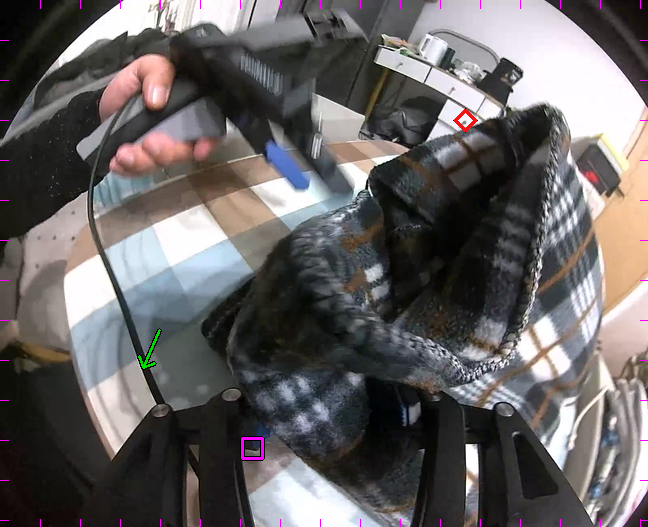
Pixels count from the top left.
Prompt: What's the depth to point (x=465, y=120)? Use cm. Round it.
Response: The camera is 111 centimetres from point (x=465, y=120).

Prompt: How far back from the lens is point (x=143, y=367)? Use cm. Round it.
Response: I'd estimate 10 centimetres.

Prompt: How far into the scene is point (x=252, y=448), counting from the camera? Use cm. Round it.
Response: I'd estimate 7 centimetres.

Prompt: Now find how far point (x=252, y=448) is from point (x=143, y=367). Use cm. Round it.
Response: Straight line: 8 centimetres.

